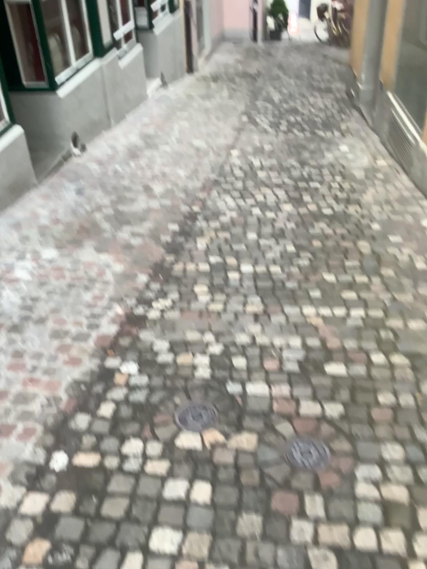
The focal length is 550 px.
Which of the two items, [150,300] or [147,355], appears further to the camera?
[150,300]

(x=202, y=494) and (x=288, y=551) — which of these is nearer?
(x=288, y=551)

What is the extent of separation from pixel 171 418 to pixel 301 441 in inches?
21.8

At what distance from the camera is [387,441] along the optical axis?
220 cm

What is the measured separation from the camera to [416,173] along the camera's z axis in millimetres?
4750

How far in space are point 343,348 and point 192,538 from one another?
1.31 metres

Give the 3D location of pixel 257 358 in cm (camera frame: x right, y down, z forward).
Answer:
(21, 36, 269)

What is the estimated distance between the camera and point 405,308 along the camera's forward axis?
3.11 m

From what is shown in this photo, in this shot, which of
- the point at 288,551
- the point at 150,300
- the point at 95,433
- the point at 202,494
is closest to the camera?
the point at 288,551

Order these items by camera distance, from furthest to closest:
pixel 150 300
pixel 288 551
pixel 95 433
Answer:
pixel 150 300
pixel 95 433
pixel 288 551

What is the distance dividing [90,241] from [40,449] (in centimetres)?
200

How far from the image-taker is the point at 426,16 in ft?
15.0

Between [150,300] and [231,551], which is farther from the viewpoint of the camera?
[150,300]

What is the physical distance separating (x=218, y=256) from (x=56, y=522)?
213 centimetres

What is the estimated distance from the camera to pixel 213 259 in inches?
144

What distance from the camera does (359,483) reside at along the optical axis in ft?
6.61

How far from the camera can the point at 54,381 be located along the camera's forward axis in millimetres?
2538

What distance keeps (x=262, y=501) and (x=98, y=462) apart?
25.4 inches

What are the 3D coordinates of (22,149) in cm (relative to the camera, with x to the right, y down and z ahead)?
(-159, -112, 461)

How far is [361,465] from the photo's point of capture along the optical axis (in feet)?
6.85

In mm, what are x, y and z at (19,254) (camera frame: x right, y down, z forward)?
(-1264, -199, 3614)

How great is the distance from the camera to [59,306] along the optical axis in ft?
10.2

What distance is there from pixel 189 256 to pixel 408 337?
4.95 feet
